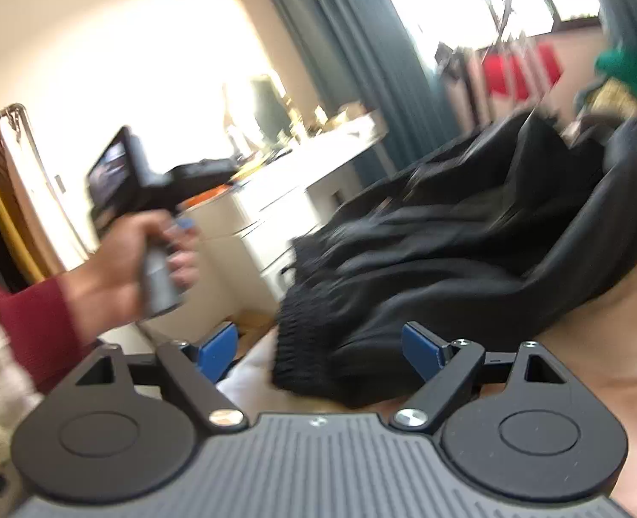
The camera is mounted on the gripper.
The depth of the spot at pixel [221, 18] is 164.6 centimeters.
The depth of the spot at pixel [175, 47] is 149.2 centimeters.
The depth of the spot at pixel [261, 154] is 188.7 centimeters.
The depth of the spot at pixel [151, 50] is 139.7 centimeters.
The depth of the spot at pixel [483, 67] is 108.5 centimeters.
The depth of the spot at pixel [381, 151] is 207.5 centimeters.
